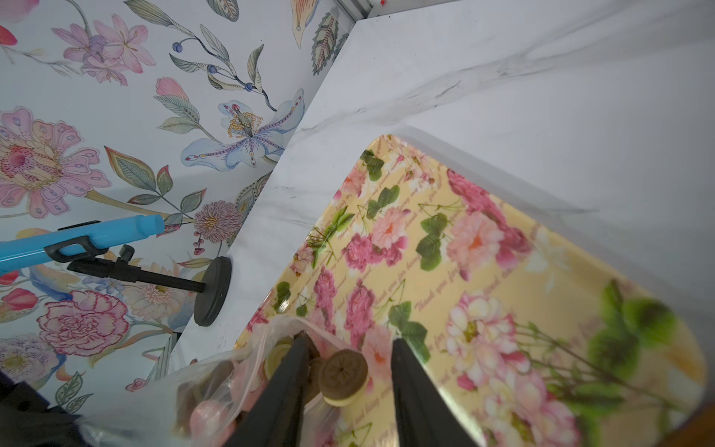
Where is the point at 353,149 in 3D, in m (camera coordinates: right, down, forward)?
(0.005, -0.066, 0.274)

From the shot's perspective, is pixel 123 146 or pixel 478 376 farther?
pixel 123 146

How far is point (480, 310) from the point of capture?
12.8cm

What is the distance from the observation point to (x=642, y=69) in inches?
4.57

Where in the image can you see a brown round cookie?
(343, 374)

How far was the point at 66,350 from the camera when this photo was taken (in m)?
0.49

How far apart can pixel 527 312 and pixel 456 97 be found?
0.15 metres

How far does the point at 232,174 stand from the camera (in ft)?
1.57

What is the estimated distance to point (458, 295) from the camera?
0.14 meters

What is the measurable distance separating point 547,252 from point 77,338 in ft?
2.48

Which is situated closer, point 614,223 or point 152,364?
point 614,223

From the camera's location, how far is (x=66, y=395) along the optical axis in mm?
526

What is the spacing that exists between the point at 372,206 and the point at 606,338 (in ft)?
0.50

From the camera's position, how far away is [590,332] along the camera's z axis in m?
0.10

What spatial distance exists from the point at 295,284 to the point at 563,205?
22.6 centimetres

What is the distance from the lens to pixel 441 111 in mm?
199

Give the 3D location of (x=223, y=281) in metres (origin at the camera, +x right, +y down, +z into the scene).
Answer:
(-0.207, 0.104, 0.412)

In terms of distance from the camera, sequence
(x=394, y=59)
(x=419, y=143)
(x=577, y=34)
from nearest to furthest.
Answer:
(x=577, y=34) < (x=419, y=143) < (x=394, y=59)
